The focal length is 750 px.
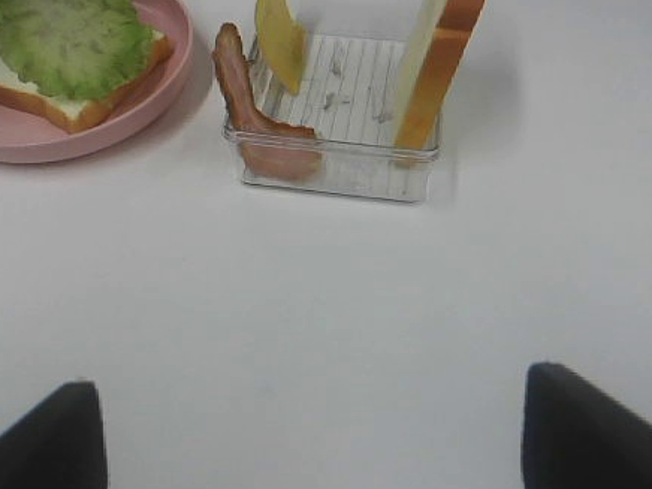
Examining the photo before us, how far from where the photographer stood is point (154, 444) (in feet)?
1.225

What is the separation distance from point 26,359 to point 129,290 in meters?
0.066

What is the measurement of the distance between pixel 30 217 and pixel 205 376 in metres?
0.165

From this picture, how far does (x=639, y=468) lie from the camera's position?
0.087 m

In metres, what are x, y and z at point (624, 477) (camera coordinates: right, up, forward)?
(0.035, -0.027, 0.090)

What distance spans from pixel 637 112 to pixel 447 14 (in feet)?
0.652

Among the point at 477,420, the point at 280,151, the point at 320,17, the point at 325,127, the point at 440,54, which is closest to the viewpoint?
the point at 477,420

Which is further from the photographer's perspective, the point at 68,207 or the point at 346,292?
the point at 68,207

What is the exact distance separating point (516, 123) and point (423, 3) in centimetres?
10.5

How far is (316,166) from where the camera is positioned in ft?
1.534

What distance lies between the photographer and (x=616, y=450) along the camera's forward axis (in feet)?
0.301

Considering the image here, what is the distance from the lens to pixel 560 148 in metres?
0.513

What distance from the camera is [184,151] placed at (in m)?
0.506

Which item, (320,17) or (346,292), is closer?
(346,292)

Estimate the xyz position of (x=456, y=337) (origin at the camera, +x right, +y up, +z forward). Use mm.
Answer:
(72, -51, 415)

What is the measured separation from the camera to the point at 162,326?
16.41 inches

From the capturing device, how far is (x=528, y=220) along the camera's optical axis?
1.544 ft

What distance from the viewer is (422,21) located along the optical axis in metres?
0.485

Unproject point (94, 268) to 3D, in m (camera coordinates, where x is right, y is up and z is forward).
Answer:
(-0.138, -0.014, 0.442)

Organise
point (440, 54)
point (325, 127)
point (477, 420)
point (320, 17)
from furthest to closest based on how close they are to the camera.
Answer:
point (320, 17) → point (325, 127) → point (440, 54) → point (477, 420)

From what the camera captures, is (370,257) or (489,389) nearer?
(489,389)

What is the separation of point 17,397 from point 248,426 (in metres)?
0.123

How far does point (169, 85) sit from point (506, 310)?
26.7cm
